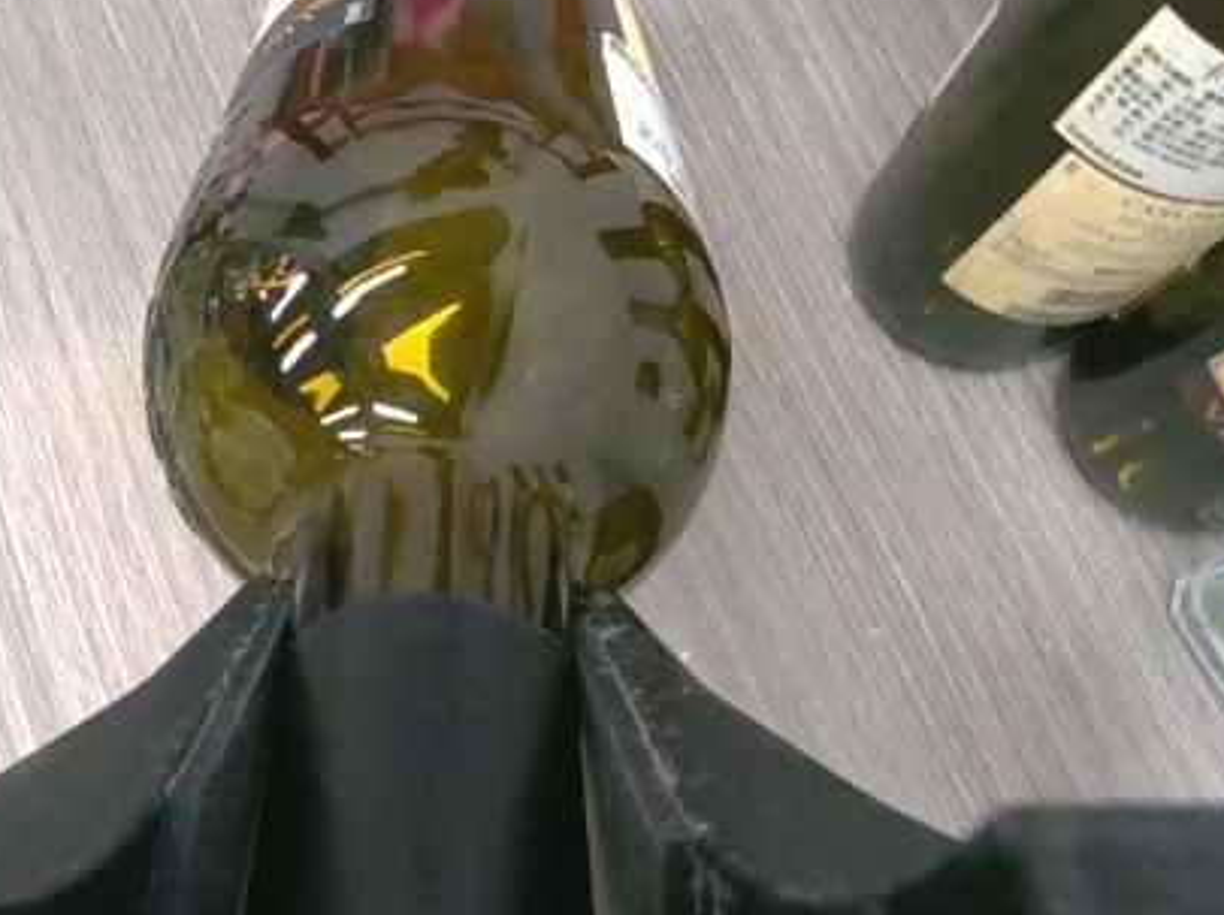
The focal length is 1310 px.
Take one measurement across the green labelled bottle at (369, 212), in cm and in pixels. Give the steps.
Physical size ≈ 6.4 cm
Endpoints: (192, 201), (696, 234)
Apparent size = √((696 − 192)² + (234 − 201)²) = 505 px
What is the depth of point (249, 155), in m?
0.166
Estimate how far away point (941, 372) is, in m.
0.394
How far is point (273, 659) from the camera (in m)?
0.126
